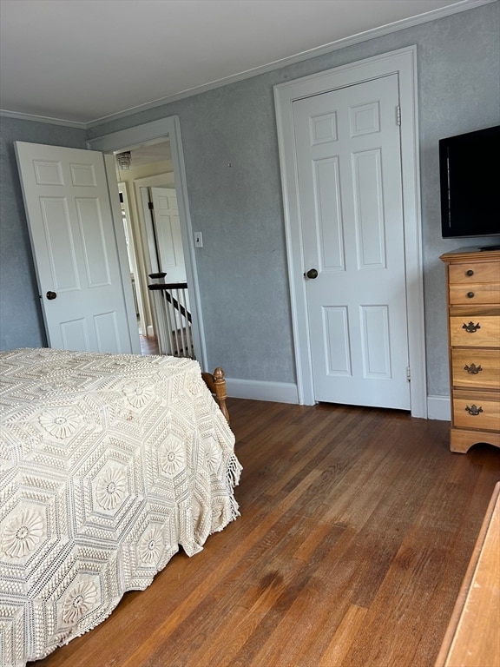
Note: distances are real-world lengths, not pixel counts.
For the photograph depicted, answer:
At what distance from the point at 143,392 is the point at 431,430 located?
6.23ft

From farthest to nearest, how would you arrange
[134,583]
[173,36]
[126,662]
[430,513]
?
[173,36], [430,513], [134,583], [126,662]

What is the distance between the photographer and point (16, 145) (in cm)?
367

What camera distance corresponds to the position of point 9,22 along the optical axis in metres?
2.44

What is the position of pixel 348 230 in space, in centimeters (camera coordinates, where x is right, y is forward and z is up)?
(65, 328, 67)

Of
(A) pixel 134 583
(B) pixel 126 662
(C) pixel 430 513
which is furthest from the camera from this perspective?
(C) pixel 430 513

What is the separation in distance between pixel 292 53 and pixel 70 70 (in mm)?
1403

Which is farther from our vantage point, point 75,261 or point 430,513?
point 75,261

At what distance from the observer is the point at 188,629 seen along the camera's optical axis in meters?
1.63

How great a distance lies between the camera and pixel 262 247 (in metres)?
3.68

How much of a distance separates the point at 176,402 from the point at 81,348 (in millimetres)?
2359

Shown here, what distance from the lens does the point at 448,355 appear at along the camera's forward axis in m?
2.83

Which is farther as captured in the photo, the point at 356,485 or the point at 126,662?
the point at 356,485

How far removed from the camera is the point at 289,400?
3.78 meters

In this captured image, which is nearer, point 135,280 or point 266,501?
point 266,501

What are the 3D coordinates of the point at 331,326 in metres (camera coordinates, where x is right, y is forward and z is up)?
(0.57, 3.50, 0.05)

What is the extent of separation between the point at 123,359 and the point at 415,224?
192 centimetres

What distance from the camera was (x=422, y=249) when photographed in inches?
120

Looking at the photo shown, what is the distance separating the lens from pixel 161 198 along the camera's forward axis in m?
7.38

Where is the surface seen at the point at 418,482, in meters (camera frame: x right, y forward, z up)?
(0.82, 2.42, -0.72)

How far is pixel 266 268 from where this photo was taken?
12.1ft

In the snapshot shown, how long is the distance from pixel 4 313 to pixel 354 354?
2.63 m

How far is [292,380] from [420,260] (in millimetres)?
1285
